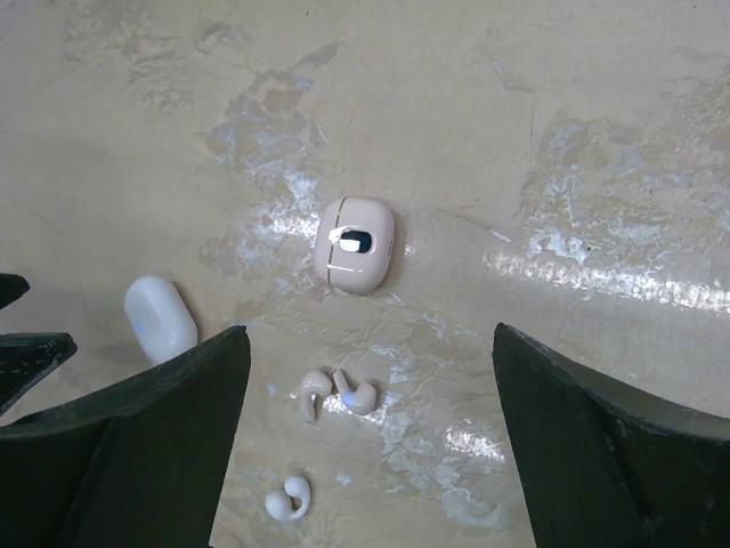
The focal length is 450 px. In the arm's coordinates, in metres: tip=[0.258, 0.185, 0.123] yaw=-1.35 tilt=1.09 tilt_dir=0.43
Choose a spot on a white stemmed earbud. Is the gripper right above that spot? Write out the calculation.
White stemmed earbud: pixel (361, 400)
Spot straight below the gripper: (442, 345)
Gap right in the image ≈ -0.044 m
Gap up in the image ≈ -0.030 m
Image right, in the arm's axes = (cos(yaw), sin(yaw)) = (cos(-1.35), sin(-1.35)) = (0.219, -0.976)
Image up, in the arm's axes = (-sin(yaw), cos(yaw)) = (0.976, 0.219)
Move = gap right × image right + gap up × image up = -0.044 × (0.219, -0.976) + (-0.030) × (0.976, 0.219) = (-0.039, 0.036) m
New position = tip + move = (0.258, 0.185) + (-0.039, 0.036) = (0.219, 0.221) m
Length of the move = √((-0.039)² + 0.036²) = 0.053 m
Lined up (within 0.02 m)? 0.053 ≥ 0.02, so no
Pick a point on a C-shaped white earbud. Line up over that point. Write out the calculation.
C-shaped white earbud: pixel (280, 508)
Spot straight below the gripper: (442, 345)
Gap right in the image ≈ -0.096 m
Gap up in the image ≈ -0.094 m
Image right, in the arm's axes = (cos(yaw), sin(yaw)) = (cos(-1.35), sin(-1.35)) = (0.219, -0.976)
Image up, in the arm's axes = (-sin(yaw), cos(yaw)) = (0.976, 0.219)
Move = gap right × image right + gap up × image up = -0.096 × (0.219, -0.976) + (-0.094) × (0.976, 0.219) = (-0.113, 0.073) m
New position = tip + move = (0.258, 0.185) + (-0.113, 0.073) = (0.145, 0.258) m
Length of the move = √((-0.113)² + 0.073²) = 0.135 m
Lined up before the move (within 0.02 m)? 0.135 ≥ 0.02, so no
